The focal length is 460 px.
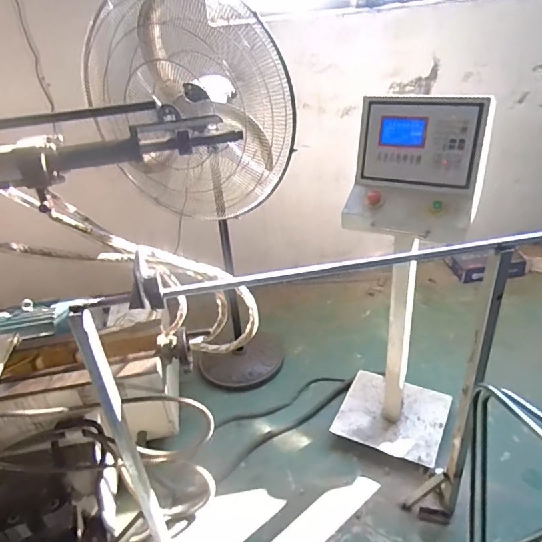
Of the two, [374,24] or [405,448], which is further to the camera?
[374,24]

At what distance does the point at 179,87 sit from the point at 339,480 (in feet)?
4.935

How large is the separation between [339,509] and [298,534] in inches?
6.55

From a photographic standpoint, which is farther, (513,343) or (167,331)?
(513,343)

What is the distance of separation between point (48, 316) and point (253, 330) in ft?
2.617

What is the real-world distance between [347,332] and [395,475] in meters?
0.893

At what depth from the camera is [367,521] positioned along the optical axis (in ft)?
5.099

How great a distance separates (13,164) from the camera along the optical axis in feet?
3.568

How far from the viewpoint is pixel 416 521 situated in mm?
1535

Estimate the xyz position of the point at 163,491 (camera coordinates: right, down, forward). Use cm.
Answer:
(-39.2, 79.9, 164.3)

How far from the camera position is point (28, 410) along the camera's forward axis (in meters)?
1.343

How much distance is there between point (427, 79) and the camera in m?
2.414

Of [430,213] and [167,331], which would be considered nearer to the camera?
[430,213]

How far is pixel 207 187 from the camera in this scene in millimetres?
1714

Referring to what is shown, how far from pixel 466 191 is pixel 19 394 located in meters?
1.459

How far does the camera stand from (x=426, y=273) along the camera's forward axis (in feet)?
9.057

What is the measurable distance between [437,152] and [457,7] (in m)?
1.389

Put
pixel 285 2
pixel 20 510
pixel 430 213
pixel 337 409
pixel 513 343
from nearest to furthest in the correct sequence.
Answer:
pixel 430 213 → pixel 20 510 → pixel 337 409 → pixel 285 2 → pixel 513 343

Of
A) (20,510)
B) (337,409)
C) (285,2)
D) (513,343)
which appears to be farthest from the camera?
(513,343)

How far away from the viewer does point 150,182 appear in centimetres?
175.2

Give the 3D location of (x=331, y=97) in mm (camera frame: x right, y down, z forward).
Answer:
(309, -883, 2349)

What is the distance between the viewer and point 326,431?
1.846m

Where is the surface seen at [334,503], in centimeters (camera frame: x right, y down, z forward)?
(22.4, 82.4, 161.6)
